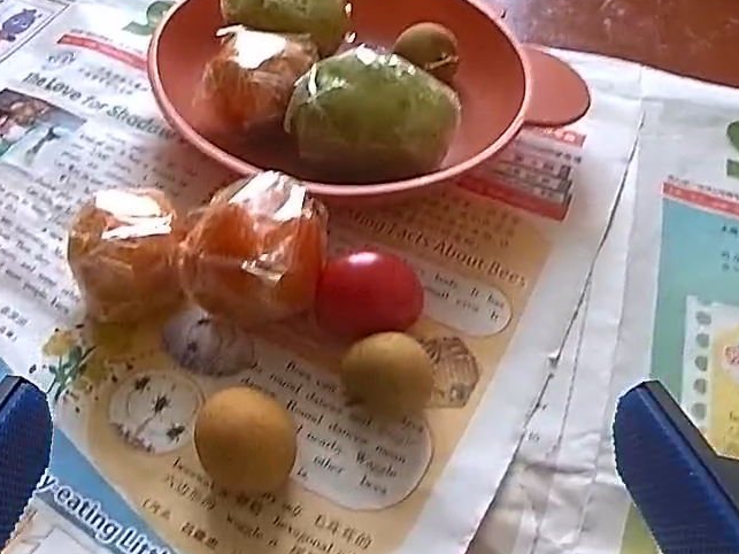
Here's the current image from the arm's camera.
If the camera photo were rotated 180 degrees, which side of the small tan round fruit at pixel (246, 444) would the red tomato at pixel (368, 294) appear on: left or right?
left
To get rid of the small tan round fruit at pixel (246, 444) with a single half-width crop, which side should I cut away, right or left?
left
